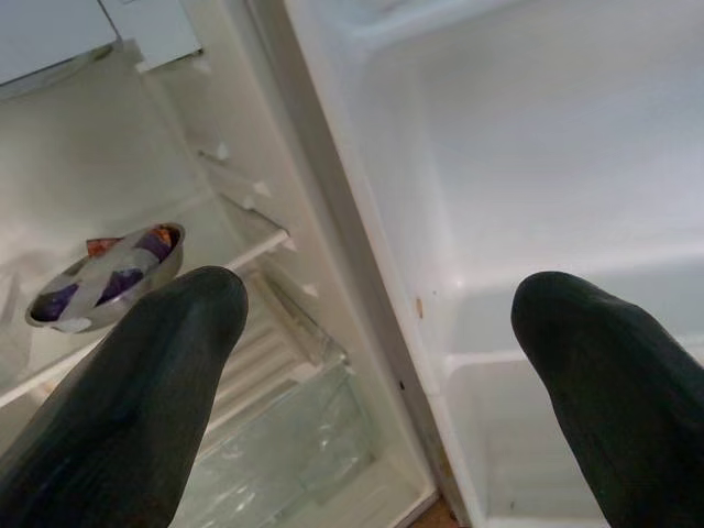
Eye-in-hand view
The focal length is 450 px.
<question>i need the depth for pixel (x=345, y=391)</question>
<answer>Approximately 0.559 metres.</answer>
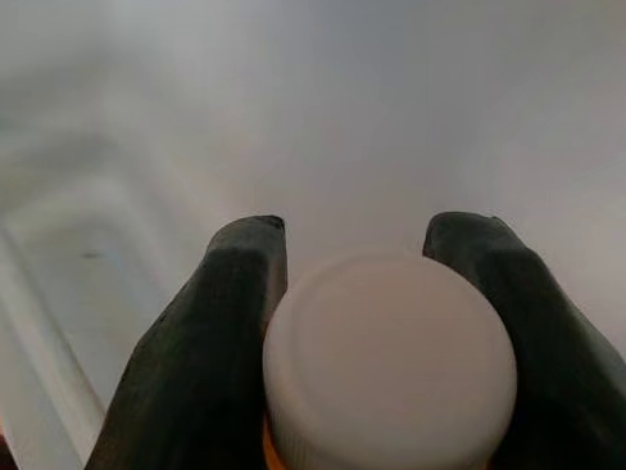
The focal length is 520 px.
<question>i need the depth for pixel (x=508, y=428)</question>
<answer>Approximately 0.061 metres.</answer>
